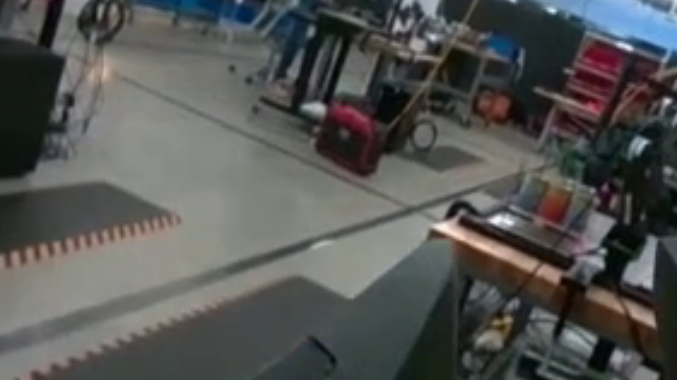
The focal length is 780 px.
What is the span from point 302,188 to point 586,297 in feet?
10.90

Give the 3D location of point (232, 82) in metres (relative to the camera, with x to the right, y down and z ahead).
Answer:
(-0.852, -0.910, 6.806)

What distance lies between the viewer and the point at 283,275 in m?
3.62

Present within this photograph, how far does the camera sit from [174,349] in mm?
2793

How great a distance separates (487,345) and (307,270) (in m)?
1.22

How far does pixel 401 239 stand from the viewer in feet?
14.92

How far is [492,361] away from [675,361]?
2774mm

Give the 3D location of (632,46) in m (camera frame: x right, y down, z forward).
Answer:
(2.125, -1.038, 5.341)

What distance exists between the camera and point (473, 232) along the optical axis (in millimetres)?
1910

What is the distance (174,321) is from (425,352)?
3.00 metres

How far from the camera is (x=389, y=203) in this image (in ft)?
16.74

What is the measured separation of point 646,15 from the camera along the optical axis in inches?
206.84

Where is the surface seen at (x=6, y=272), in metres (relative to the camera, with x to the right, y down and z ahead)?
(-1.125, 0.280, 3.000)

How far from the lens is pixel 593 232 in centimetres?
199.4

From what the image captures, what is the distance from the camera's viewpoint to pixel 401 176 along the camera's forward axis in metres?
5.79

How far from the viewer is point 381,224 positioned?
15.361 feet

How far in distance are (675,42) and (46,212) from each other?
4090 millimetres

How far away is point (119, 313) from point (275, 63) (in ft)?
12.65
